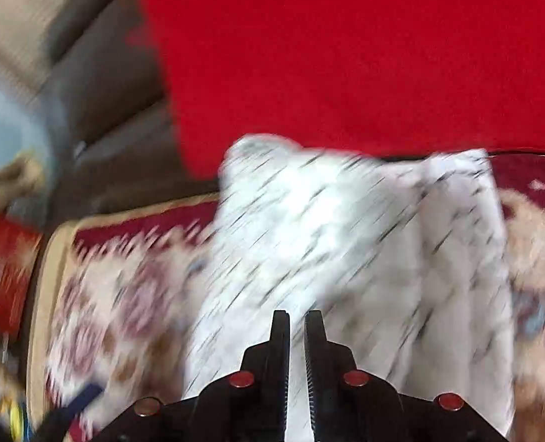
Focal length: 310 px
Q1. The point at [116, 100] — depth?
A1. about 505 mm

Q2. When you look at this photo, can you tell me which of the two, the point at [225, 73] or the point at [221, 170], is positioned farther away from the camera that took it?
A2. the point at [221, 170]

Q3. Need to know if the point at [118, 382] is further from the camera than the point at [217, 290]. Write 1 for yes and 0 for no.
A3. 1

